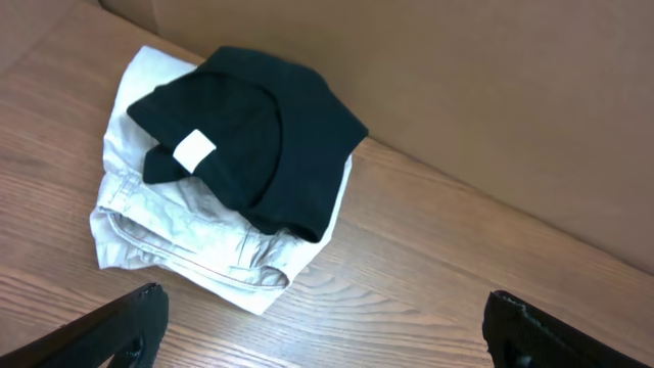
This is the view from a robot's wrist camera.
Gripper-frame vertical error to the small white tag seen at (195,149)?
It's 3.6 cm down.
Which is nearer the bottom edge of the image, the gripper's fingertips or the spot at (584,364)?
The spot at (584,364) is nearer the bottom of the image than the gripper's fingertips.
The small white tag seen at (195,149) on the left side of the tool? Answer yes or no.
yes
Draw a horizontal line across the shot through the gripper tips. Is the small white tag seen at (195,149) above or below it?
The small white tag seen at (195,149) appears above the gripper tips in the shot.
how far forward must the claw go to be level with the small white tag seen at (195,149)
The small white tag seen at (195,149): 22.4 cm.
